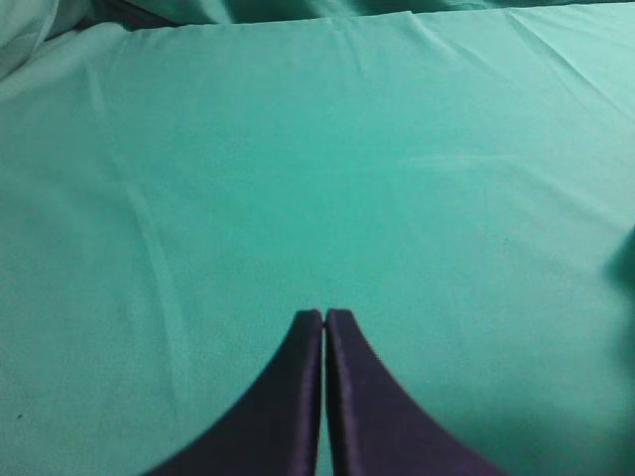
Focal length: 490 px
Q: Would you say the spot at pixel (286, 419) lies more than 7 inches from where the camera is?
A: No.
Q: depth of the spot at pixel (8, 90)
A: Roughly 18.5 inches.
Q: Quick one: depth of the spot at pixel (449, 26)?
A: Roughly 22.2 inches.
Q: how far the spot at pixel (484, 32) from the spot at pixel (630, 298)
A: Roughly 14.7 inches.
